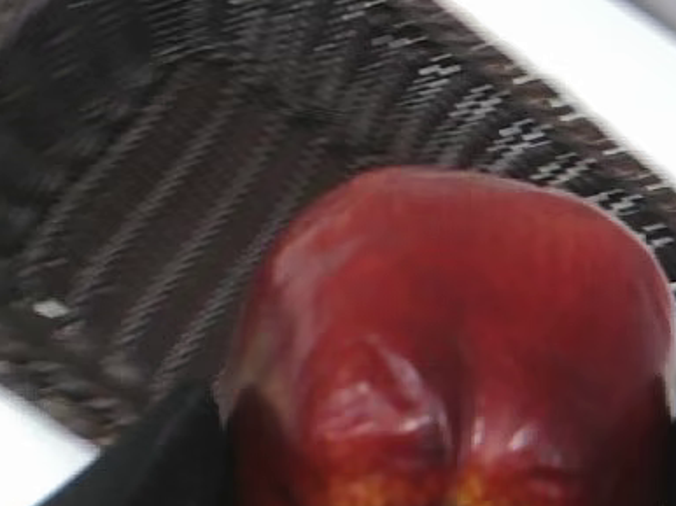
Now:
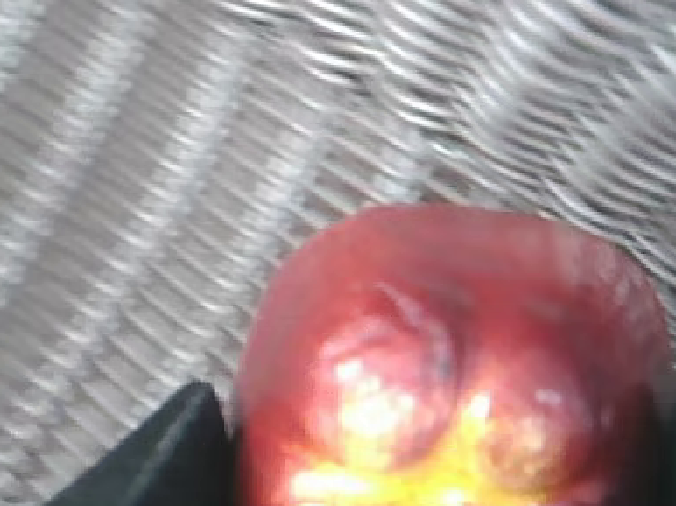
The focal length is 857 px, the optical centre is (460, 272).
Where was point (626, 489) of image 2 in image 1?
moved
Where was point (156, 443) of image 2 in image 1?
on the gripper
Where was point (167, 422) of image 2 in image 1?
on the gripper
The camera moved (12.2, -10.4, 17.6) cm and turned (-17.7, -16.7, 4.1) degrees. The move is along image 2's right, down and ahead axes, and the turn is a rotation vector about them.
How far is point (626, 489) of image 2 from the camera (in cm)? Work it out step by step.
Same point in image 1: it moved, so can't triangulate
Estimated depth ≈ 10.3 cm
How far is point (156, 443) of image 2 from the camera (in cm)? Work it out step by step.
Same point in image 1: it moves with the camera, so can't triangulate
Estimated depth ≈ 9.8 cm
